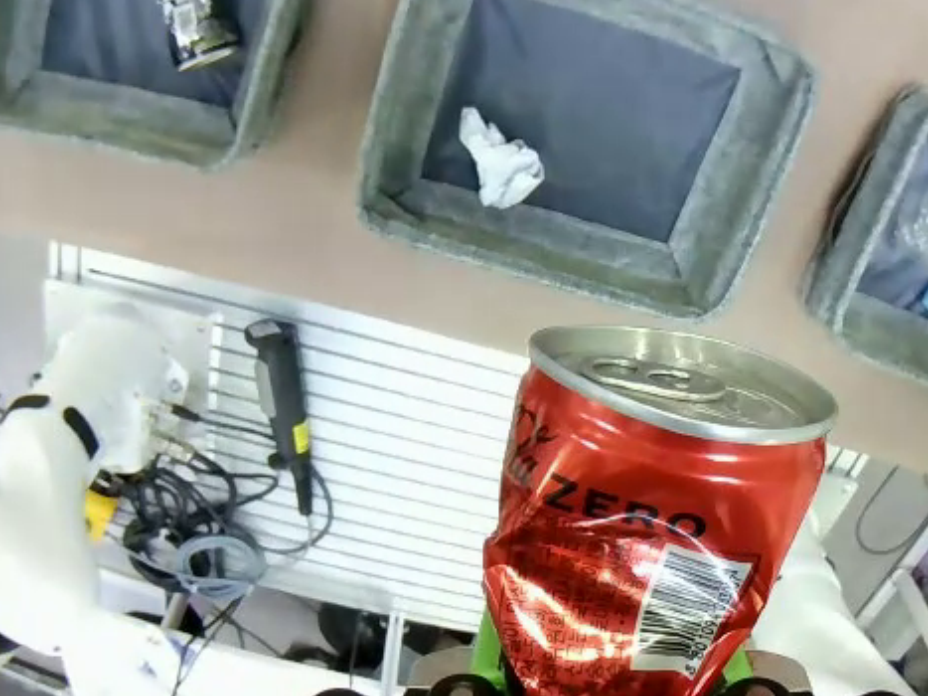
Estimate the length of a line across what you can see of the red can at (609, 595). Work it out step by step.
Real size: about 4.5 cm
Edges: (483, 566), (752, 629)
Apparent size = sqrt((752 - 483)^2 + (629 - 566)^2) = 276 px
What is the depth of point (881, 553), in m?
1.993
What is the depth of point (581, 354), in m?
0.127
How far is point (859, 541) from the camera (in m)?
2.080
